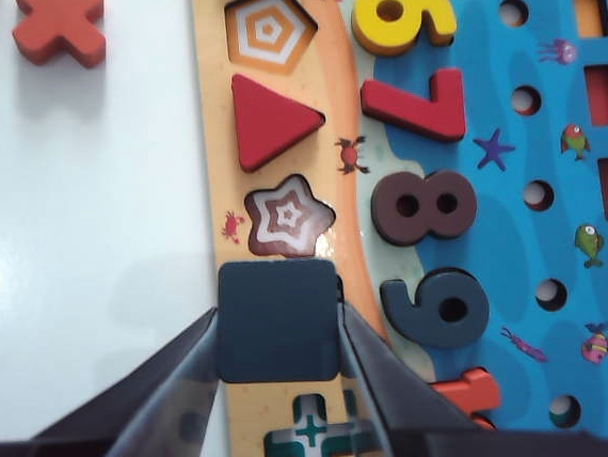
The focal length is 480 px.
Prompt: Calculate the distance from the spot at pixel (371, 225) to the flat dark navy cube at (277, 320). Tell me briefly.
Response: About 2.6 in apart.

Prompt: What is the depth value of the spot at pixel (131, 79)? Tell me briefly.
Response: Close to 6.7 in.

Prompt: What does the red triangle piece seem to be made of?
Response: Painted wood

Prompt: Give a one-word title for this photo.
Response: Puzzle

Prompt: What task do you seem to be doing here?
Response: Placing a shape into a puzzle board

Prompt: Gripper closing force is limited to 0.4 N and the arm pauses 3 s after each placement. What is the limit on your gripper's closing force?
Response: 0.4 N

